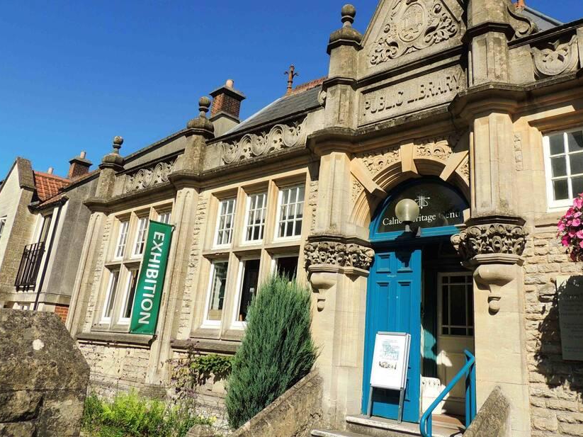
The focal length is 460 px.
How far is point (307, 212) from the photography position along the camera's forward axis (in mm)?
8716

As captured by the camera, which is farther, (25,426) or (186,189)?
(186,189)

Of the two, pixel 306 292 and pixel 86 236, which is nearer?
pixel 306 292

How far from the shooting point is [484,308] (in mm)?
5850

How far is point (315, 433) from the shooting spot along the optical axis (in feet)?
21.7

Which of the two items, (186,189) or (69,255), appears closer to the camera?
(186,189)

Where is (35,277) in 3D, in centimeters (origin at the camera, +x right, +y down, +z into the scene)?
(-821, 192, 1519)

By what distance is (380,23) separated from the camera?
896cm

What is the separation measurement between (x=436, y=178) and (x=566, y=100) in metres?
2.23

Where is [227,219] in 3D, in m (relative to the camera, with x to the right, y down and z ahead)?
(-1.46, 0.02, 10.61)

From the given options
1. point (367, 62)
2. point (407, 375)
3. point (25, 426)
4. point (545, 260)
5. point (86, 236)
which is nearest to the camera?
point (25, 426)

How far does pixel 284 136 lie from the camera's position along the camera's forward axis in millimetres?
9683

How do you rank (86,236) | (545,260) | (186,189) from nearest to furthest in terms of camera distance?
(545,260) → (186,189) → (86,236)

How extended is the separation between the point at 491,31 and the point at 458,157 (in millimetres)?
1992

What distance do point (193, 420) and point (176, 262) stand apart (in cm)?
357

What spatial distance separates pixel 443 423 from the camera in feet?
22.2

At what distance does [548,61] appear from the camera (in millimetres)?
6385

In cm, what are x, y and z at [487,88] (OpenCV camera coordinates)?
(279, -185, 633)

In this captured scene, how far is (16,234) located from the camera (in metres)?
17.2

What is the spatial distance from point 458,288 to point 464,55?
13.6 feet

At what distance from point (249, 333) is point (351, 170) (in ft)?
11.1

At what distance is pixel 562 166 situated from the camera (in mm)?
6135

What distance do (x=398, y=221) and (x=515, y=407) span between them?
3.52m
